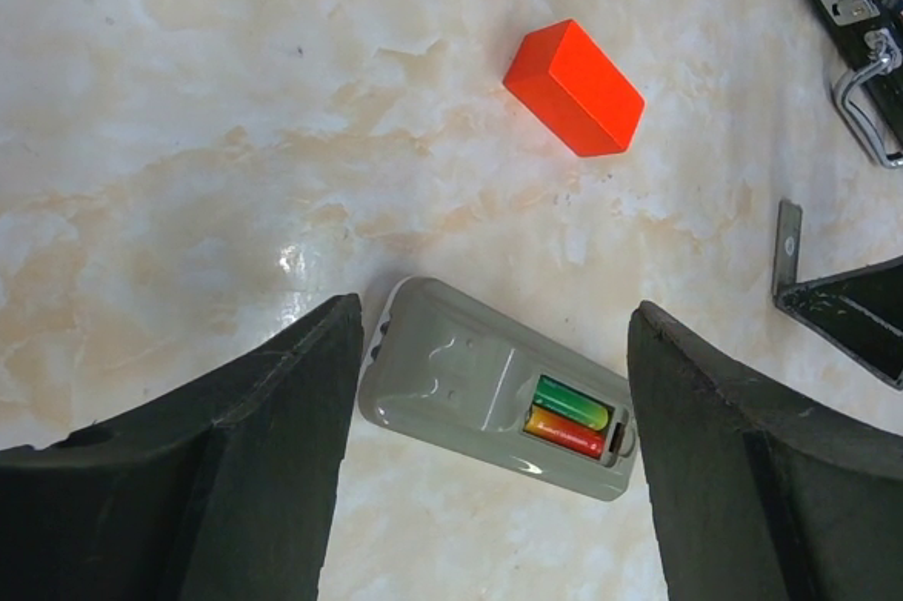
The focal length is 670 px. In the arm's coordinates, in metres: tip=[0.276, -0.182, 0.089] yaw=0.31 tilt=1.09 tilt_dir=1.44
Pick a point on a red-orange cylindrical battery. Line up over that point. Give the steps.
Red-orange cylindrical battery: at (548, 425)
Going straight down, the gripper lands at: (332, 305)
Error right in the picture ≈ 0.076 m
Error up in the picture ≈ -0.045 m
Picture right, in the arm's axes = (cos(yaw), sin(yaw)) = (cos(0.31), sin(0.31)) = (0.952, 0.305)
Picture up, in the arm's axes = (-sin(yaw), cos(yaw)) = (-0.305, 0.952)
Move = error right × picture right + error up × picture up = 0.076 × (0.952, 0.305) + (-0.045) × (-0.305, 0.952) = (0.086, -0.020) m
Target = tip + move = (0.276, -0.182) + (0.086, -0.020) = (0.362, -0.202) m
Length of the move = √(0.086² + (-0.020)²) = 0.088 m
Already lined up (within 0.02 m)? 0.088 ≥ 0.02, so no
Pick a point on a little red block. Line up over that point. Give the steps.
Little red block: at (566, 82)
Going straight down, the gripper lands at: (332, 305)
Error right in the picture ≈ 0.077 m
Error up in the picture ≈ 0.078 m
Picture right, in the arm's axes = (cos(yaw), sin(yaw)) = (cos(0.31), sin(0.31)) = (0.952, 0.305)
Picture up, in the arm's axes = (-sin(yaw), cos(yaw)) = (-0.305, 0.952)
Move = error right × picture right + error up × picture up = 0.077 × (0.952, 0.305) + 0.078 × (-0.305, 0.952) = (0.050, 0.098) m
Target = tip + move = (0.276, -0.182) + (0.050, 0.098) = (0.326, -0.084) m
Length of the move = √(0.050² + 0.098²) = 0.110 m
Already lined up (within 0.02 m)? 0.110 ≥ 0.02, so no
